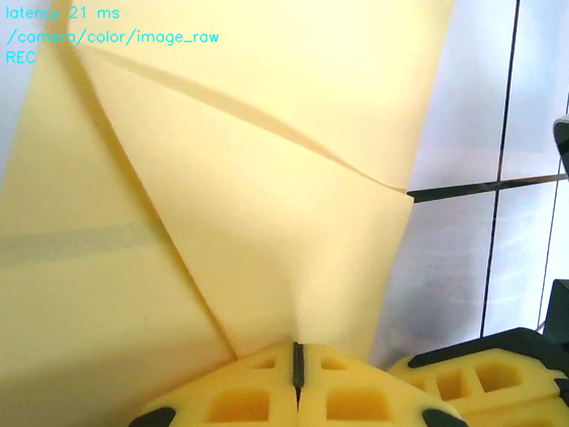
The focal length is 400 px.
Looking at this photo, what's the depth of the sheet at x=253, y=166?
Roughly 8 cm.
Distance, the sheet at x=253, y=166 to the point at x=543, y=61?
Roughly 19 cm.
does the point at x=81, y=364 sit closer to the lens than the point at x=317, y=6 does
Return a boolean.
True
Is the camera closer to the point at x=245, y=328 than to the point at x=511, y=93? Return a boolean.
True
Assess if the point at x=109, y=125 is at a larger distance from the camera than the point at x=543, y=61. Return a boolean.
False
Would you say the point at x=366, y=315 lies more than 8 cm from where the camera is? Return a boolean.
True
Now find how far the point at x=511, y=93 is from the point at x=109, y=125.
Roughly 17 cm.
